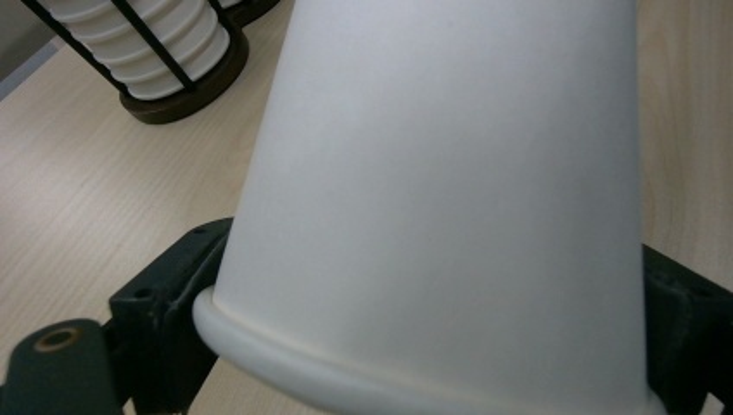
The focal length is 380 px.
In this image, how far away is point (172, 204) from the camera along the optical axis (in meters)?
0.220

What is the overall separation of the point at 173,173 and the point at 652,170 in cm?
25.1

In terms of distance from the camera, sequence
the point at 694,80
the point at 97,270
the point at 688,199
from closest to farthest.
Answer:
the point at 688,199 < the point at 694,80 < the point at 97,270

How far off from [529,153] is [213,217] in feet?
0.605

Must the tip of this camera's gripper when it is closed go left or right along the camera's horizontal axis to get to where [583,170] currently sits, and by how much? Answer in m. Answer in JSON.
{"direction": "right", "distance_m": 0.025}

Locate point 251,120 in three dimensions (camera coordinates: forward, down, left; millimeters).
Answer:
(240, -56, 74)

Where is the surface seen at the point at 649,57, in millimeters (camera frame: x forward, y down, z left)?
(179, -72, -136)

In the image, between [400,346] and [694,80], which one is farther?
[694,80]

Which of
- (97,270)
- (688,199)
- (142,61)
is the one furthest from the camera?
(142,61)

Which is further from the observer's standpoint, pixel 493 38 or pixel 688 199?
pixel 688 199

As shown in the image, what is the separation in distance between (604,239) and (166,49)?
0.853 feet

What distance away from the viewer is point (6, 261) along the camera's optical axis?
9.28 inches

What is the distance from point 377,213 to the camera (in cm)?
5.8

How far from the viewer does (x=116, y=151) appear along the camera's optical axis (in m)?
0.266

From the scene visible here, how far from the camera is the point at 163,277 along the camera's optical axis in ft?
0.228

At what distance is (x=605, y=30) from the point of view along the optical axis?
66mm

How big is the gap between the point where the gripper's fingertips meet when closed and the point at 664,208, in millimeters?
107

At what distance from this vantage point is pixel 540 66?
0.060 m

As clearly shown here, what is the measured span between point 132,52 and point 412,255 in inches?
9.94

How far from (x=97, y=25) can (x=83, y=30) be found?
0.039 ft

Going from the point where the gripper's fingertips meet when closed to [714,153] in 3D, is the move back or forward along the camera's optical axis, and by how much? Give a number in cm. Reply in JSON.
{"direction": "forward", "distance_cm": 3.3}

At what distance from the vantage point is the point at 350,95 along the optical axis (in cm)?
6.3

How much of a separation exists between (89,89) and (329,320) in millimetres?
385

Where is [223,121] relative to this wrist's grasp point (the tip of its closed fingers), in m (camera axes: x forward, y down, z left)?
(0.134, -0.064, 0.104)

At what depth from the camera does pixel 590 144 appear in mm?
60

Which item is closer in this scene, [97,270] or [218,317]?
[218,317]

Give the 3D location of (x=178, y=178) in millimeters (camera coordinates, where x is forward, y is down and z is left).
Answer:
(231, -18, 116)
